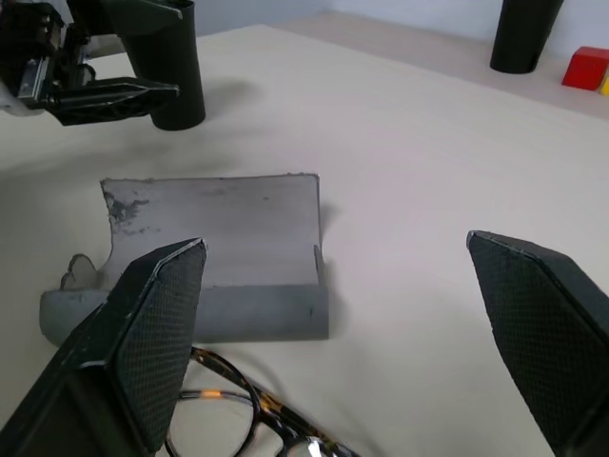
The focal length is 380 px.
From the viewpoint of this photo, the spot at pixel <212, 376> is 19.5 centimeters away.
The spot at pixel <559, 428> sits 6.5 centimeters from the camera.
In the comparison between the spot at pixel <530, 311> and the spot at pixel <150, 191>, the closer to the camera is the spot at pixel <530, 311>.
